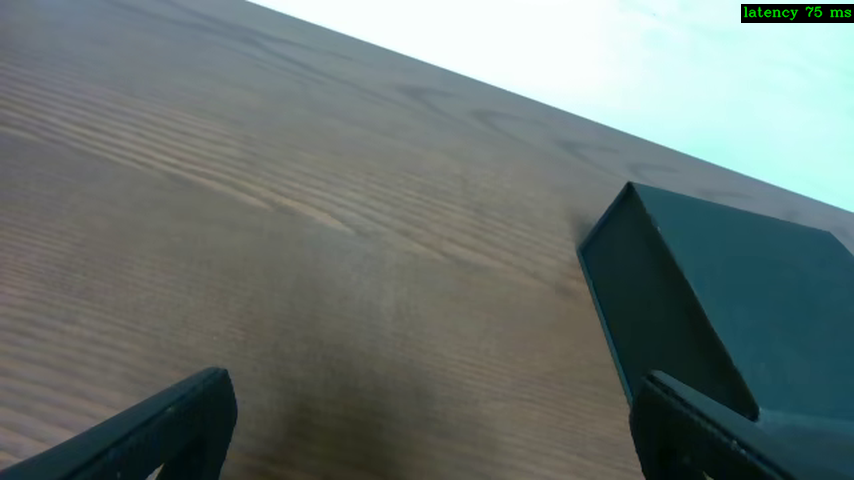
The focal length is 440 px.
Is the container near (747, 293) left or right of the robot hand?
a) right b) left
a) right
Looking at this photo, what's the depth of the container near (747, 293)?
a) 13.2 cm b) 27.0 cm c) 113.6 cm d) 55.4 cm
b) 27.0 cm
